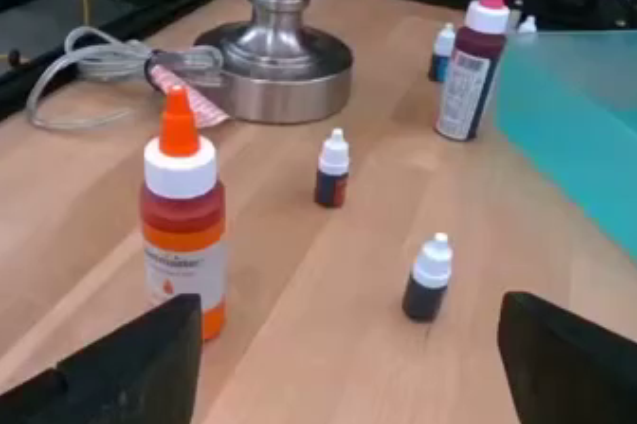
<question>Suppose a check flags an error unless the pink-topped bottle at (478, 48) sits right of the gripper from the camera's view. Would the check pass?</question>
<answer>yes</answer>
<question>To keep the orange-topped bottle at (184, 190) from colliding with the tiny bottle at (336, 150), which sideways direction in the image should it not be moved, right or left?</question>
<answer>right</answer>
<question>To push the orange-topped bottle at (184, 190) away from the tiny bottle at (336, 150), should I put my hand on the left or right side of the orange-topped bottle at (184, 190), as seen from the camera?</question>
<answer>right</answer>
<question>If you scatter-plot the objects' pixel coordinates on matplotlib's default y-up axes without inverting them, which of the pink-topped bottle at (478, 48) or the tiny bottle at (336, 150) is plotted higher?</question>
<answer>the tiny bottle</answer>
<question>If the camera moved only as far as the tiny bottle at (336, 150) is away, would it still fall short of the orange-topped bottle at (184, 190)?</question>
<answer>no</answer>
